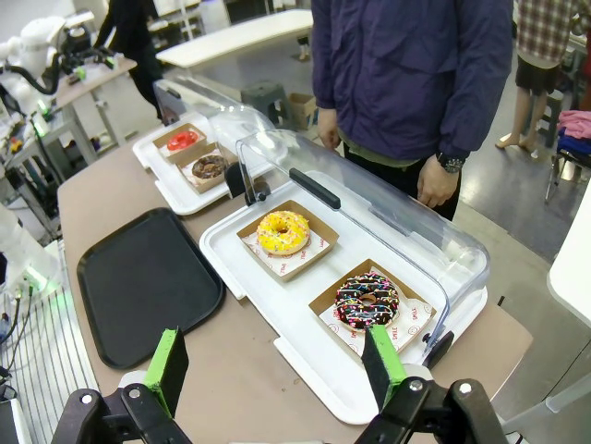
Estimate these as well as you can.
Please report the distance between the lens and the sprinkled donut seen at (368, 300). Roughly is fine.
452 mm
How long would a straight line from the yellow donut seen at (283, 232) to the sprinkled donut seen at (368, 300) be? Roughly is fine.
183 mm
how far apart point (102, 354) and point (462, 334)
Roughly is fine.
566 mm
